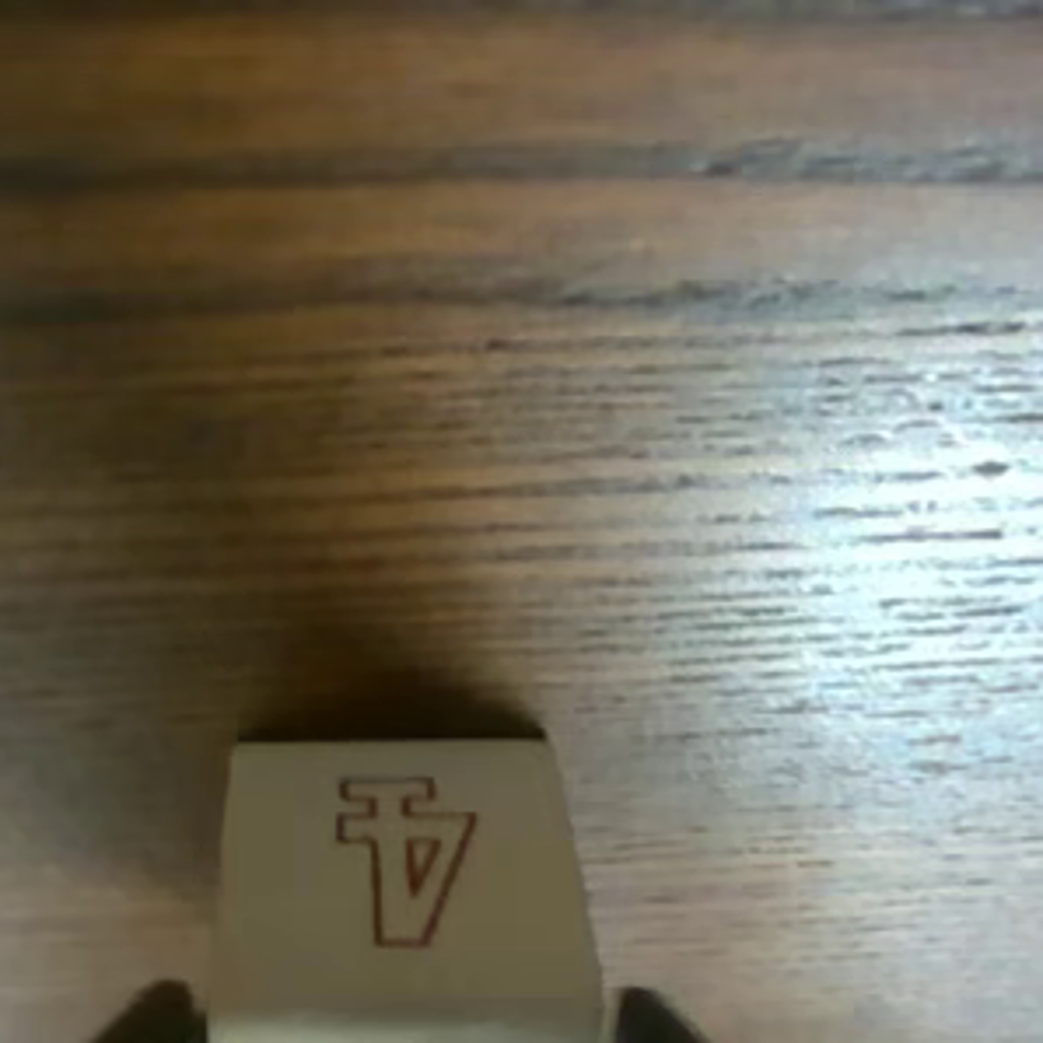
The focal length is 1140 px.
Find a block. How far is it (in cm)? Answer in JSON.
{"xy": [411, 964], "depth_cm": 8.7}
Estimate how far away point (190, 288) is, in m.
0.079
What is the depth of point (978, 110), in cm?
7.4
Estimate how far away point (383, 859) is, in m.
0.095
